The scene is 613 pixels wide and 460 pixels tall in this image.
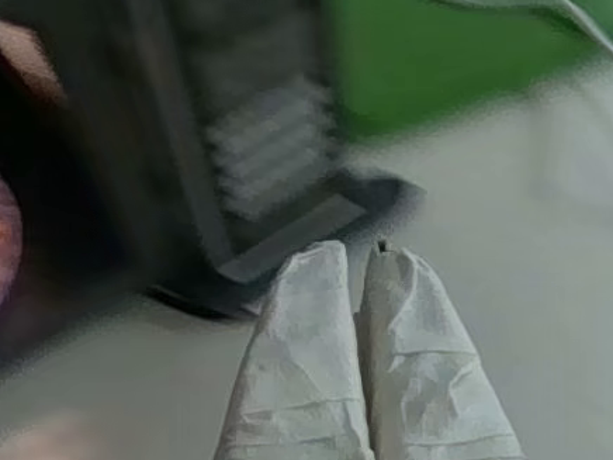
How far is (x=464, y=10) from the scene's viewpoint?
0.742 meters

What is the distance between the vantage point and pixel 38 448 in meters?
0.567

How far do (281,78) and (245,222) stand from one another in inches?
3.99

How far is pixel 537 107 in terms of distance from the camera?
2.311 feet

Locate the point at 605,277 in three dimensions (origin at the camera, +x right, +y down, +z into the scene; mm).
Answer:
(196, 33, 608)

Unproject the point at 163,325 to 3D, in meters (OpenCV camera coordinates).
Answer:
(-0.100, 0.067, 0.615)

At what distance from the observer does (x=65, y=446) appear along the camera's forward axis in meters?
0.566

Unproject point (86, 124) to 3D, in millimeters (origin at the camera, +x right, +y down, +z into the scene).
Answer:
(-120, -56, 489)

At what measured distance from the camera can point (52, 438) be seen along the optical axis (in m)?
0.571

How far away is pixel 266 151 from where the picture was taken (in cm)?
53.8

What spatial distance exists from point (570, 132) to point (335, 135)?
0.693ft

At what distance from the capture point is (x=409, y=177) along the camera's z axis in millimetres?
675

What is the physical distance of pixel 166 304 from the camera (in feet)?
2.050

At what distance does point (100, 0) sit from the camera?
427 millimetres
